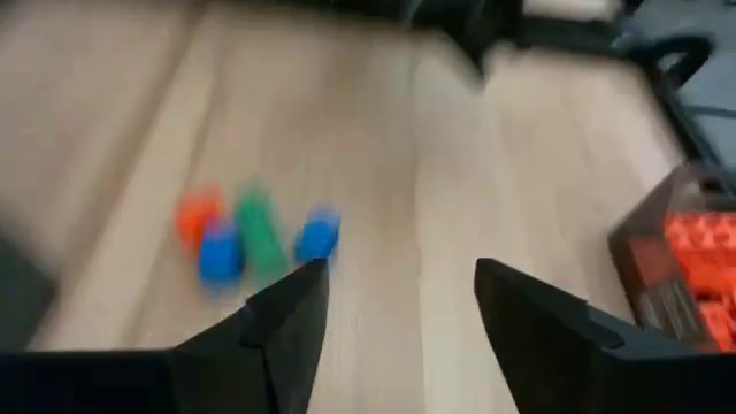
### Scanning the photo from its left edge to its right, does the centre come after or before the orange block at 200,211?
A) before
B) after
B)

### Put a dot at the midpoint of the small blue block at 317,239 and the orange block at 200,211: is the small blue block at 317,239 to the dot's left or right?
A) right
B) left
A)

